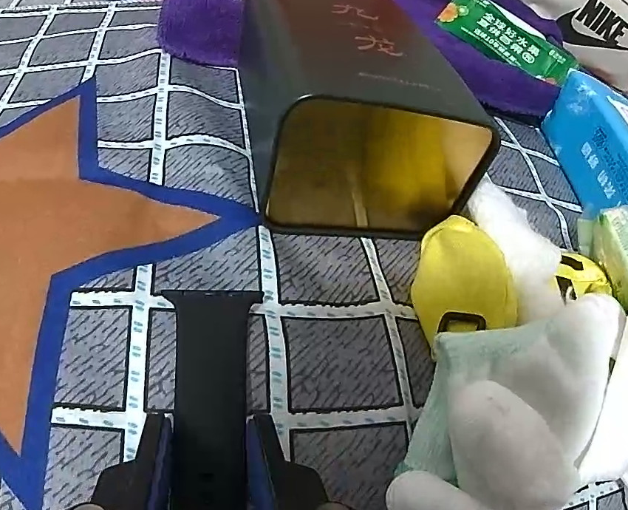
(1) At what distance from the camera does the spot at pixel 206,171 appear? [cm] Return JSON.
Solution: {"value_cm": 17.9}
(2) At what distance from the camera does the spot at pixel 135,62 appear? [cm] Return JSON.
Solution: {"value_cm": 21.9}
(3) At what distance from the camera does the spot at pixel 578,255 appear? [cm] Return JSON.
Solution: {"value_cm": 19.6}
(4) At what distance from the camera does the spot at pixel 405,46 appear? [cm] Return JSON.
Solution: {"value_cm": 16.4}
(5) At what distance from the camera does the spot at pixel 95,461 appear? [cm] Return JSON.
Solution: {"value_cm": 10.5}
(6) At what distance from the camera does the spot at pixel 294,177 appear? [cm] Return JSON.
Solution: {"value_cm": 15.3}
